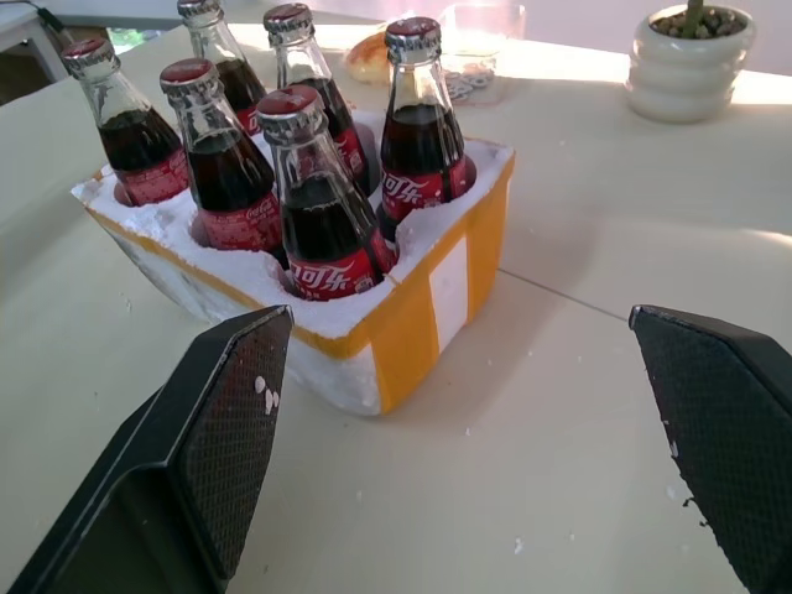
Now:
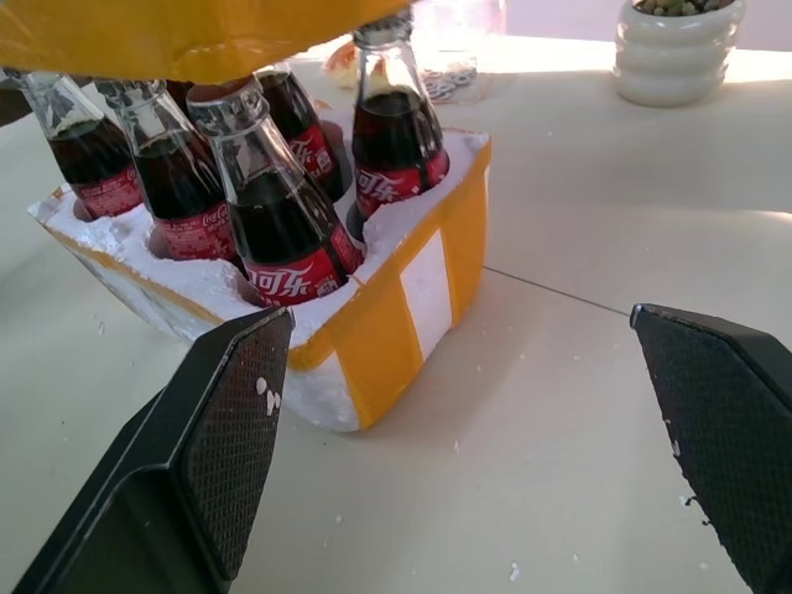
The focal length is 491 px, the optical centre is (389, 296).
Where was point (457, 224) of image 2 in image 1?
[480, 230]
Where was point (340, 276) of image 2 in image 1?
[376, 274]
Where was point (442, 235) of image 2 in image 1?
[467, 241]
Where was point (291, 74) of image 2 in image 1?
[331, 80]
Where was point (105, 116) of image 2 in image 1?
[152, 108]
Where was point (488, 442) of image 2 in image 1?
[497, 431]
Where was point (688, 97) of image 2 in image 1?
[696, 115]
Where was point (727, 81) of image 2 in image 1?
[733, 102]
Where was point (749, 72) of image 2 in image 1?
[754, 94]
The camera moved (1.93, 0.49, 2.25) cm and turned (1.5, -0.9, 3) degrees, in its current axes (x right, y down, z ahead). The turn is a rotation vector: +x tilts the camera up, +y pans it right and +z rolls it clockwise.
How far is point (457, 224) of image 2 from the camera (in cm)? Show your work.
In image 1: (480, 230)
Lens distortion: small
Without the rotation = (480, 230) rotated by (-1.5, 0.9, -3) degrees = (484, 238)
Parallax in x = 484 - 457 = 27 px
Pixels from centre = 484 - 389 = 95 px
Depth = (focal length * move right - pixels from centre * move ahead) / parallax = (491 * 1.93 - 95 * 2.25) / 27 = (947.63 - 213.75) / 27 = 733.88 / 27 = 27.2 cm
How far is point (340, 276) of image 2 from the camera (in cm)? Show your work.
In image 1: (376, 274)
Lens distortion: small
Without the rotation = (376, 274) rotated by (-1.5, 0.9, -3) degrees = (383, 287)
Parallax in x = 383 - 340 = 43 px
Pixels from centre = 383 - 389 = -6 px
Depth = (focal length * move right - pixels from centre * move ahead) / parallax = (491 * 1.93 - (-6) * 2.25) / 43 = (947.63 - (-13.5)) / 43 = 961.13 / 43 = 22.4 cm
